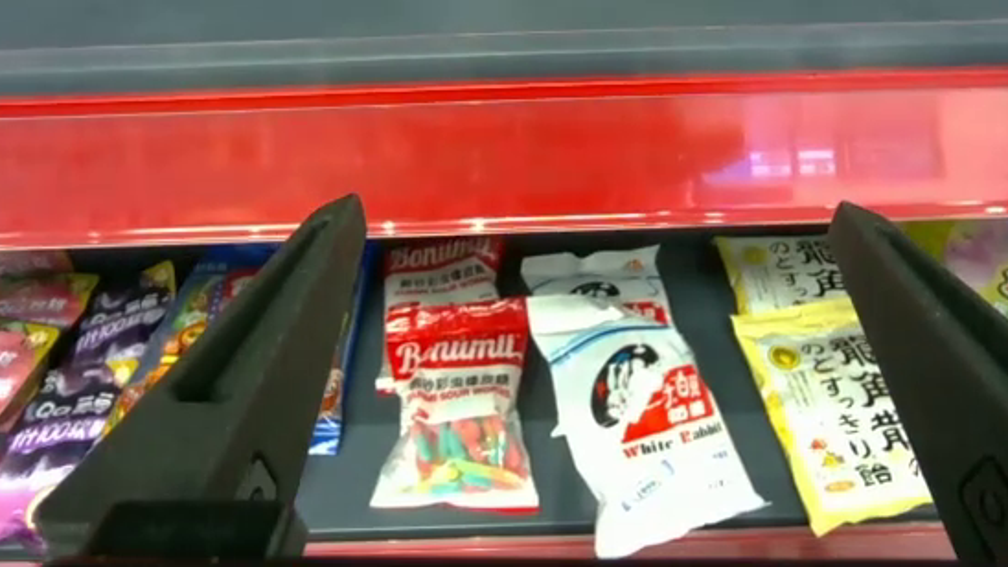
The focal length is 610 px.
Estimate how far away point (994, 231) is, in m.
0.449
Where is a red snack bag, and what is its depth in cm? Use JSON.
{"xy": [457, 464], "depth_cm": 46.3}
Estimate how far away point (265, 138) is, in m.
0.152
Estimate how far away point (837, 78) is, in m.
0.147
